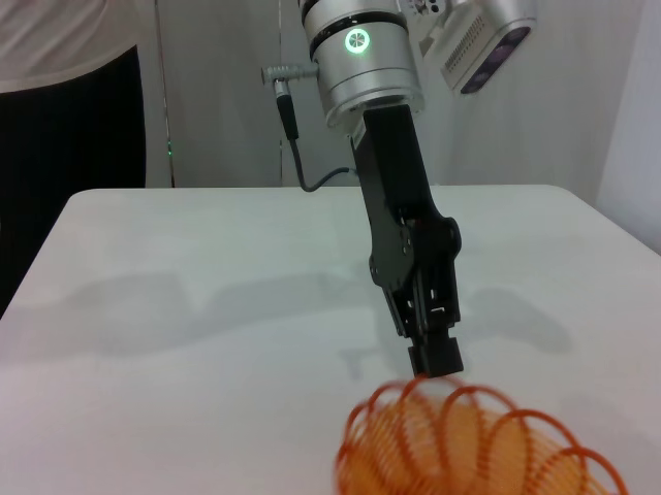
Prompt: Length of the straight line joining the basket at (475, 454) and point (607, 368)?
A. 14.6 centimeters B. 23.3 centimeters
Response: A

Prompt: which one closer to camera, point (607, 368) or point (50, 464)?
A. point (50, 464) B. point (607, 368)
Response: A

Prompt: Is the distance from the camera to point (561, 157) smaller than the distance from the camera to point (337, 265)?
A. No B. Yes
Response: A

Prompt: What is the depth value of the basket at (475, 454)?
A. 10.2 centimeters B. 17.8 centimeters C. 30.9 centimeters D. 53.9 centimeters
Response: C

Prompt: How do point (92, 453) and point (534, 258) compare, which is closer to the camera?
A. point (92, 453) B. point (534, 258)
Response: A

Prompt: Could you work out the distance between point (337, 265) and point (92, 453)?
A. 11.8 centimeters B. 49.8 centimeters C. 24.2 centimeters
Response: C

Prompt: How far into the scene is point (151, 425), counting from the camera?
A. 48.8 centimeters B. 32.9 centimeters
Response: B

